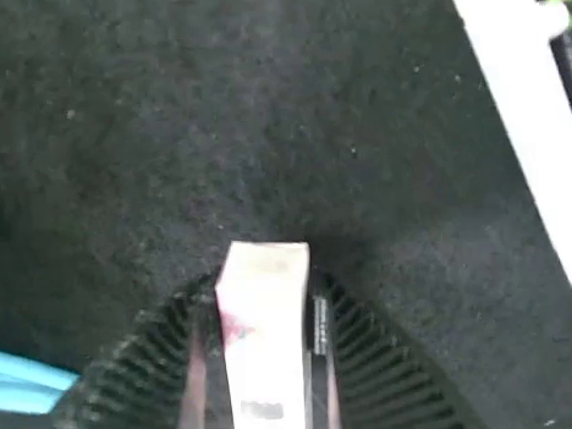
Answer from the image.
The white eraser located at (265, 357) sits 0.122 metres from the camera.
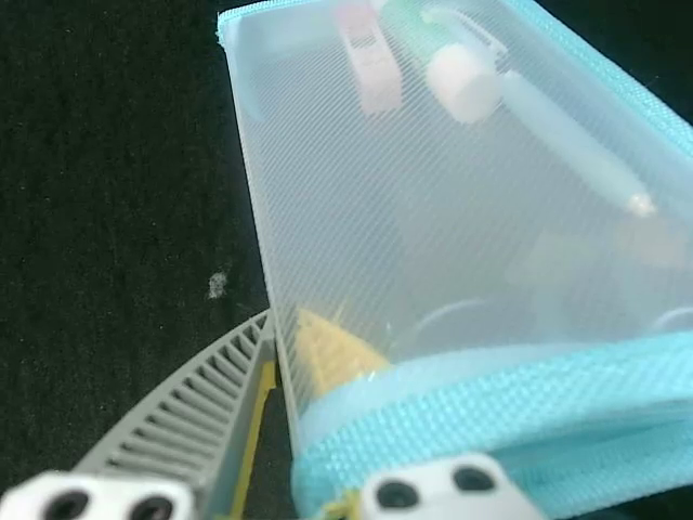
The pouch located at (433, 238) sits 0.177 metres from the camera.
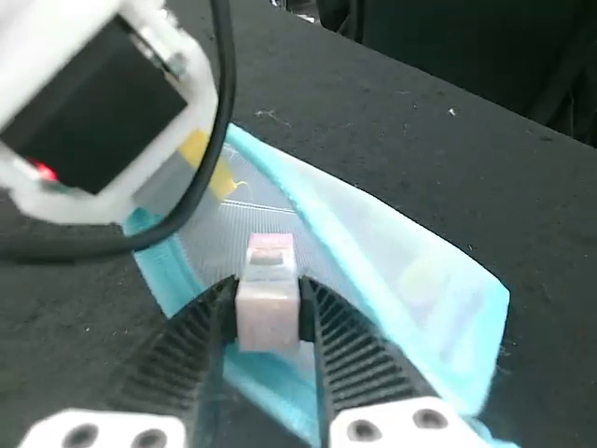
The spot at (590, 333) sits 0.248 metres from the camera.
